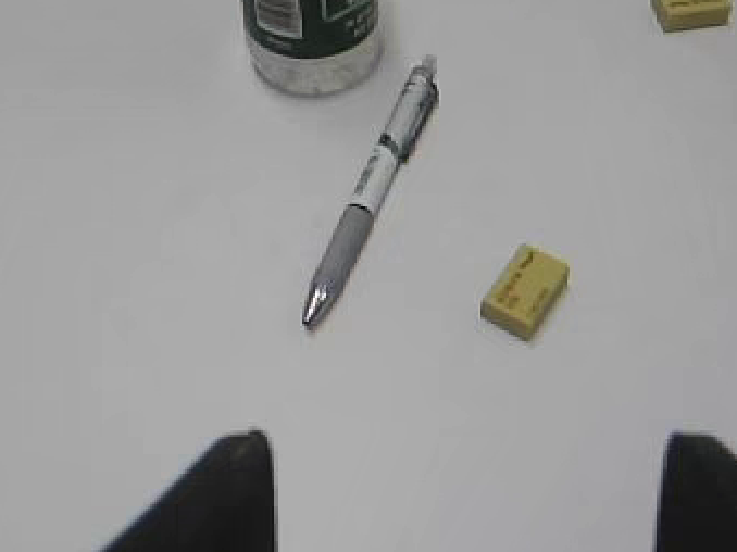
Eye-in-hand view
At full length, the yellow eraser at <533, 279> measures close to 0.033 m.
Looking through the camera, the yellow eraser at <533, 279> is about 0.404 m away.
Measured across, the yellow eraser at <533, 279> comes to 0.023 m.
